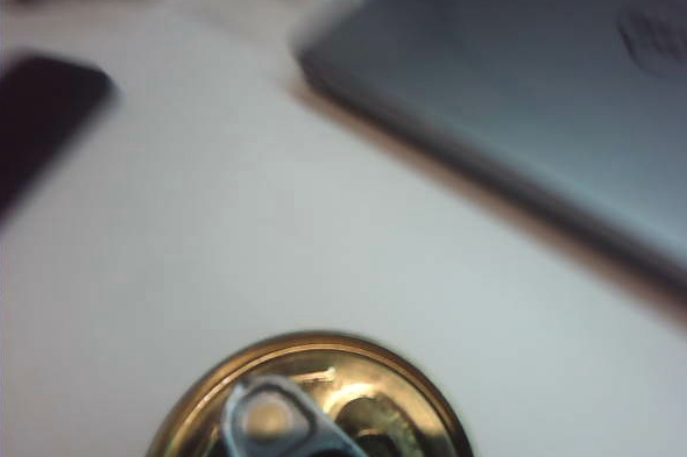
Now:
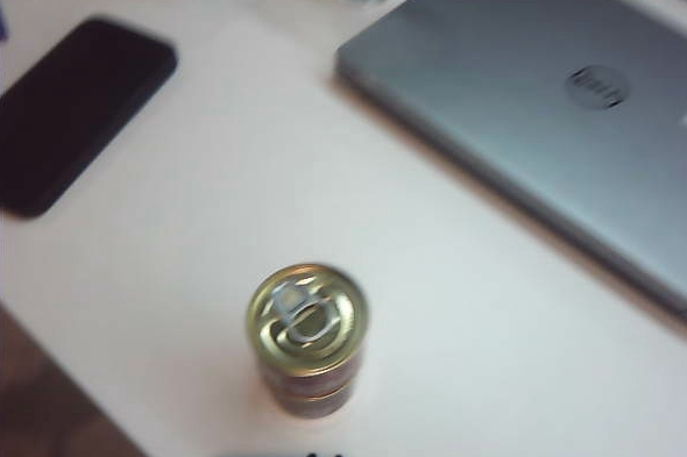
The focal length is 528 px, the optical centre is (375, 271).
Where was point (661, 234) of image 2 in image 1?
out of view
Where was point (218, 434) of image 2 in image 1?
out of view
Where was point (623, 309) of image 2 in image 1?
out of view
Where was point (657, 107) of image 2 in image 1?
out of view
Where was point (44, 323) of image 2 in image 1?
out of view
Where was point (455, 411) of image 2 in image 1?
out of view
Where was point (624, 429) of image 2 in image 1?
out of view
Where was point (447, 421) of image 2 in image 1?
out of view
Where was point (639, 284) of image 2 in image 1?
out of view
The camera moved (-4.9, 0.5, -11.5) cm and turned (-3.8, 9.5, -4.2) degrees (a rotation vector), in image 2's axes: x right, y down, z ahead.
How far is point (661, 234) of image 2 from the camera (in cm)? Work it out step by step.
In image 1: out of view, so can't triangulate
Estimated depth ≈ 32.9 cm
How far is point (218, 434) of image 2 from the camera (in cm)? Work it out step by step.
In image 1: out of view, so can't triangulate
Estimated depth ≈ 27.5 cm
